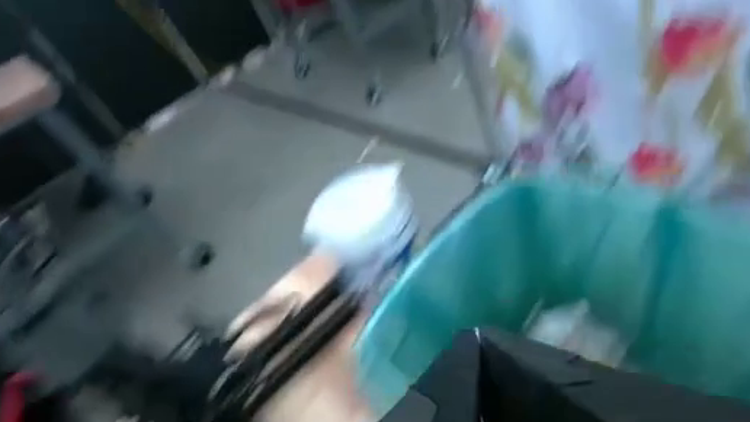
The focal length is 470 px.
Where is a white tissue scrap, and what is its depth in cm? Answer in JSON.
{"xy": [566, 328], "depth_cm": 32.6}
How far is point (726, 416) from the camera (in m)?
0.052
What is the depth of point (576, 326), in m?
0.324
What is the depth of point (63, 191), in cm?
261.3
